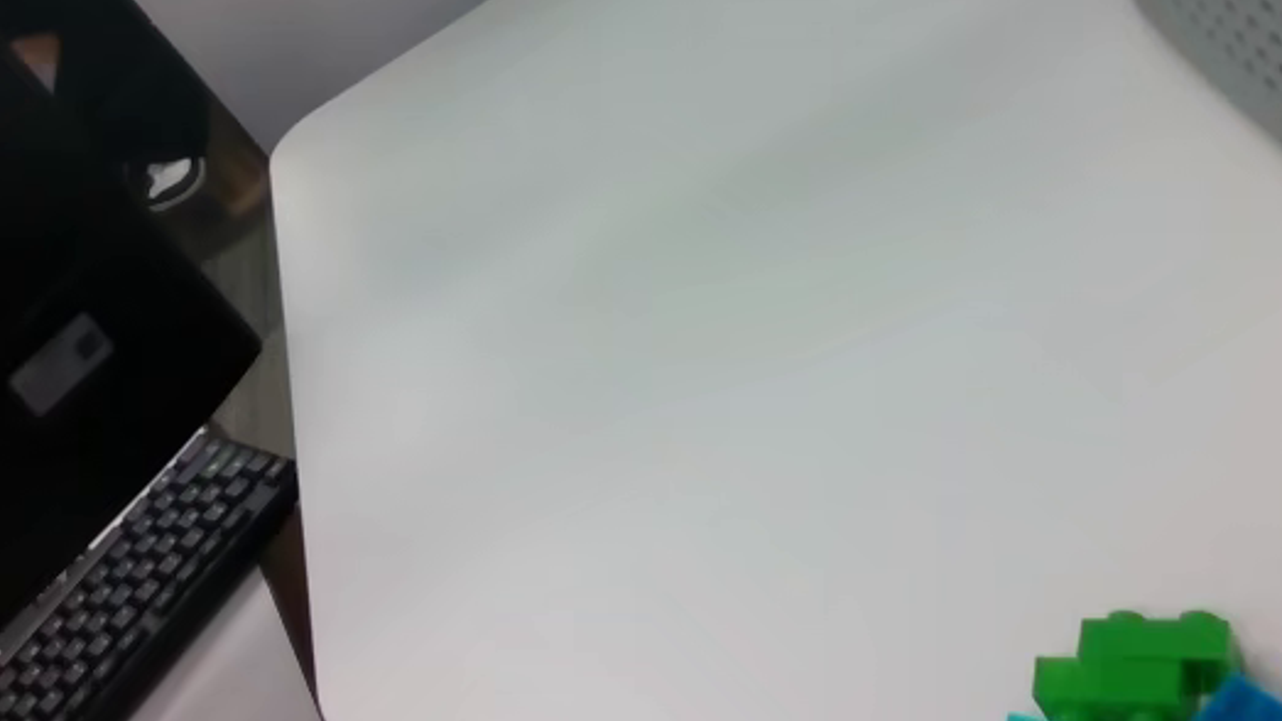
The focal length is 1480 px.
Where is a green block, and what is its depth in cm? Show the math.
Location: (1111, 697)
Edges: (1034, 700), (1193, 704)
Size in pixels = sqrt((1193 - 1034)^2 + (704 - 700)^2) = 159 px
Real size: about 3.2 cm
Depth = focal length * real size / size in pixels = 1480 * 3.2 / 159 = 29.8 cm
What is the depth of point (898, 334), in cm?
43.7
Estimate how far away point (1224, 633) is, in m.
0.309
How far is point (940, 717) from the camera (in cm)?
34.3
